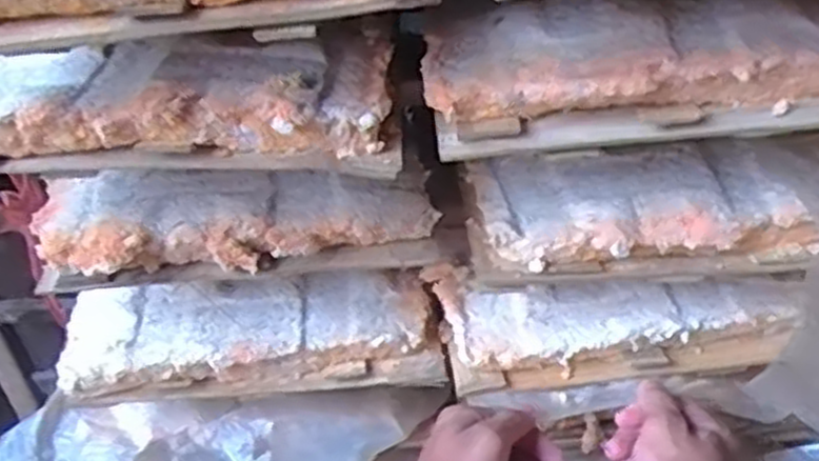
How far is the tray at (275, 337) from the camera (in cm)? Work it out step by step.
Edge pixels: (63, 349), (437, 327)
True span ≈ 23.8 cm
Span in pixels = √((437 − 63)² + (349 − 327)²) = 375 px
Focal length ≈ 830 px
Distance = focal length × true span ÷ span in pixels = 830 × 23.8 ÷ 375 = 52.7 cm
